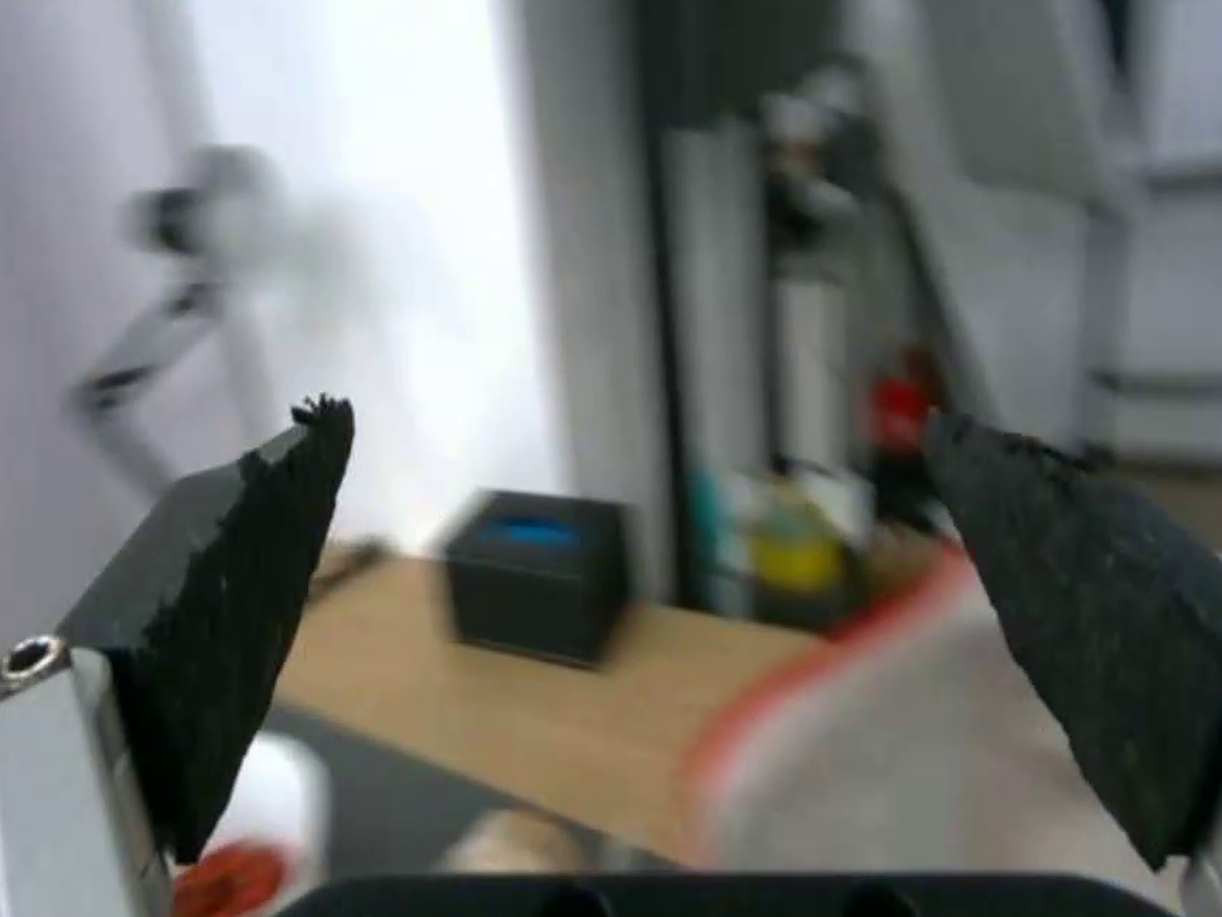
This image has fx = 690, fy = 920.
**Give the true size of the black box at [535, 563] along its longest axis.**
approx. 20.5 cm

